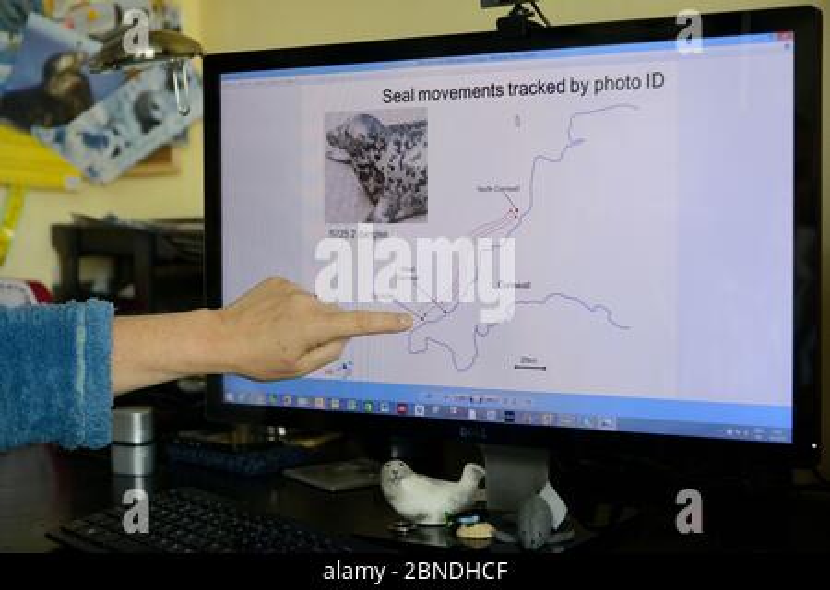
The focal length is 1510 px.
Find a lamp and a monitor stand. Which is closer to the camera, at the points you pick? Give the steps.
Lamp: at (152, 56), depth ≈ 149.7 cm
Monitor stand: at (513, 474), depth ≈ 127.1 cm
Comparison: 127.1 < 149.7
Answer: monitor stand
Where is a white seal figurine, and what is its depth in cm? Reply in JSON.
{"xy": [428, 493], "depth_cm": 122.9}
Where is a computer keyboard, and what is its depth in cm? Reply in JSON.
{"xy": [200, 530], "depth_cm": 118.2}
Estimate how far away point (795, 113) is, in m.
1.143
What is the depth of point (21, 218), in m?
1.731
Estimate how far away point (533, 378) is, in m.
1.223
